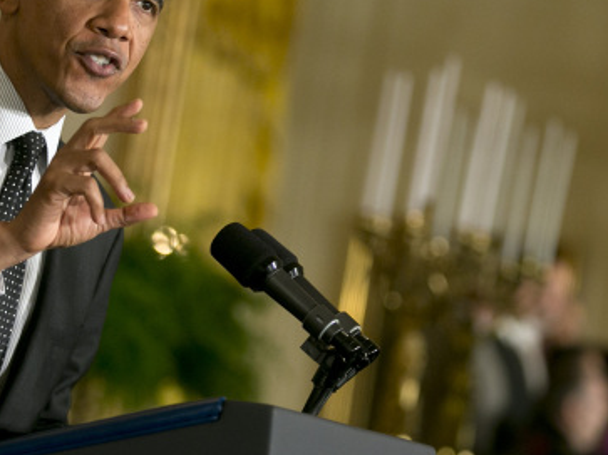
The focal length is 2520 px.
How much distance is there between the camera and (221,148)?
37.4ft

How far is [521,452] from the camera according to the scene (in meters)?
11.2

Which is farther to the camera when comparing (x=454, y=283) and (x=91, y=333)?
(x=454, y=283)

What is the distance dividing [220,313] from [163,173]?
1.76 metres

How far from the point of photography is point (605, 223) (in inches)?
521

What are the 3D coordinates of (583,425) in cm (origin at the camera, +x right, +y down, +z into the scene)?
(113, 80, 1026)

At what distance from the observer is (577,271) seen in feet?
43.3

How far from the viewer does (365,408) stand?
11.6m

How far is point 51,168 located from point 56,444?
31 centimetres

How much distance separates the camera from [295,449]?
213 centimetres

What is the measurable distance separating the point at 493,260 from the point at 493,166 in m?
0.41

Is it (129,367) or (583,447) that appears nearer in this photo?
(129,367)

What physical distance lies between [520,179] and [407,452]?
10077 millimetres

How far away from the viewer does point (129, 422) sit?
7.08ft

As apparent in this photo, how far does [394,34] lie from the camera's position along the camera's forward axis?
13.7 metres

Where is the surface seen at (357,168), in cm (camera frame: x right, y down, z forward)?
(28, -31, 1333)

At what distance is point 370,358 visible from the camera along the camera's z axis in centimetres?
253

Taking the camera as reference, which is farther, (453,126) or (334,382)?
(453,126)

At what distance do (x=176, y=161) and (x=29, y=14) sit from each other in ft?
24.9

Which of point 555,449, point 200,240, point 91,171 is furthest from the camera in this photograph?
point 555,449

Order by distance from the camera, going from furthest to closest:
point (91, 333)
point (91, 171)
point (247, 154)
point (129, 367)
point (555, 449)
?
point (247, 154) > point (555, 449) > point (129, 367) > point (91, 333) > point (91, 171)

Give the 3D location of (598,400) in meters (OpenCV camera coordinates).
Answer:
(1.22, 0.71, 10.44)

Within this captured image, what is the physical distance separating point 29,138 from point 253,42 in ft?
30.0
